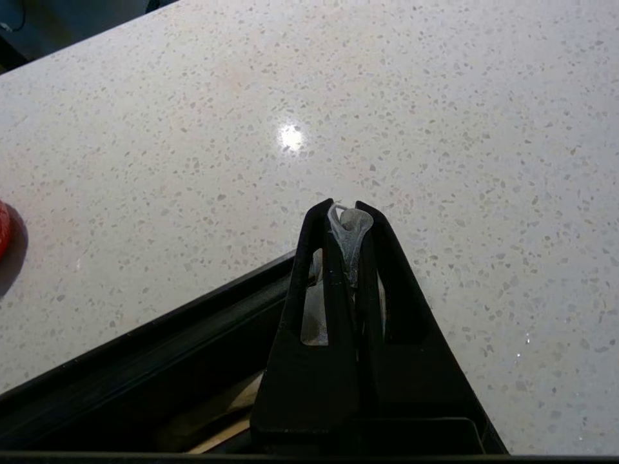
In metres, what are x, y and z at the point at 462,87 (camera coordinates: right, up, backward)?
(0.095, 0.090, -0.261)

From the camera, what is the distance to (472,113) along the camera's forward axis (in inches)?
10.00

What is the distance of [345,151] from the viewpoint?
0.258 m

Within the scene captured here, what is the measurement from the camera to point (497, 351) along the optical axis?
0.209 metres

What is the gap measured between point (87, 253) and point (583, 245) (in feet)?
0.943

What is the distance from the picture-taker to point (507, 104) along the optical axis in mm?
253

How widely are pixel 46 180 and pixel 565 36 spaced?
35.1 centimetres

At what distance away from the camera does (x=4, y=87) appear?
0.318 m

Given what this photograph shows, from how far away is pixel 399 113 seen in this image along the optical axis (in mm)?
261

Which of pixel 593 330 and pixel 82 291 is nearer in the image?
pixel 593 330

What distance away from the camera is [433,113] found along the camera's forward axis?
0.258 meters

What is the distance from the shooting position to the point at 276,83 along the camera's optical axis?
282mm

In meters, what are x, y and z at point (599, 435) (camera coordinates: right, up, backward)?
(0.134, -0.094, -0.191)

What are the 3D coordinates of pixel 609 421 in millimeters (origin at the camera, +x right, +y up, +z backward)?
(140, -88, -192)

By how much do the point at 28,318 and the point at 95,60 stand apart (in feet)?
0.631

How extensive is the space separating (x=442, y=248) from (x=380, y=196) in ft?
0.149

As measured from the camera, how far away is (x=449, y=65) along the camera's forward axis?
0.875 feet

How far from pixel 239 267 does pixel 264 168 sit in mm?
65

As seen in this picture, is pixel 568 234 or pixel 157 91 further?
pixel 157 91

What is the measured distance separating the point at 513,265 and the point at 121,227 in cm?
23.2
